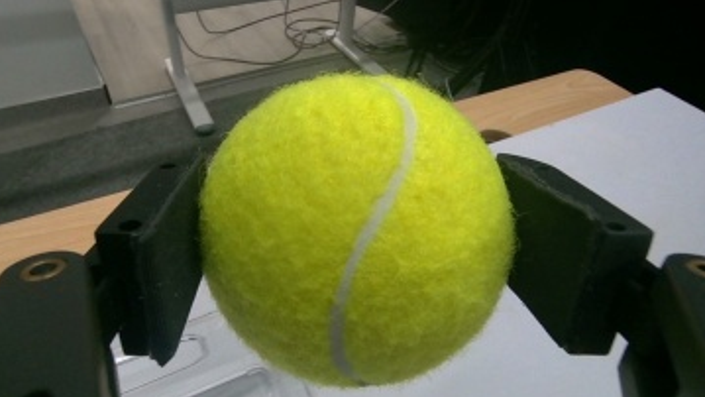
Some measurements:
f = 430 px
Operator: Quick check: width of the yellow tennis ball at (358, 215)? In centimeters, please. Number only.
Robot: 6.8
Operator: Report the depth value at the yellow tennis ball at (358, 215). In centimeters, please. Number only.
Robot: 7.7
